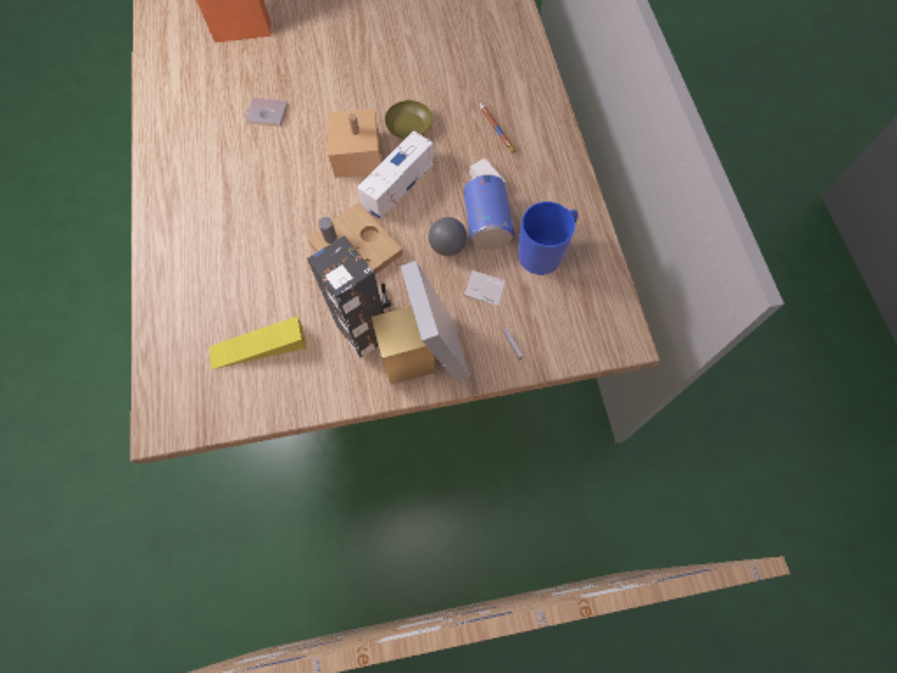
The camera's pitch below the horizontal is 68°.
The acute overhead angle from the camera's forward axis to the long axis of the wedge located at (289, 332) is 77°.
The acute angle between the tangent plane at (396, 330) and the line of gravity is 90°.
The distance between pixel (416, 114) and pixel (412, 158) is 15.7 centimeters.
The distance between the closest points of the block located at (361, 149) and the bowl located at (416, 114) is 1.5 centimeters.
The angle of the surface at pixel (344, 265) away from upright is 90°.
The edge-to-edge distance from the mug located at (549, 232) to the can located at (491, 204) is 1.1 centimeters.
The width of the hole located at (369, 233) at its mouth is 3.3 centimeters.
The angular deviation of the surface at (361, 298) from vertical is 0°.
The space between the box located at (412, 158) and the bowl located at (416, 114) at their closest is 1.7 centimeters.
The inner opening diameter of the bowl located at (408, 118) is 8.7 centimeters.
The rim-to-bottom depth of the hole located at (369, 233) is 1.4 centimeters.
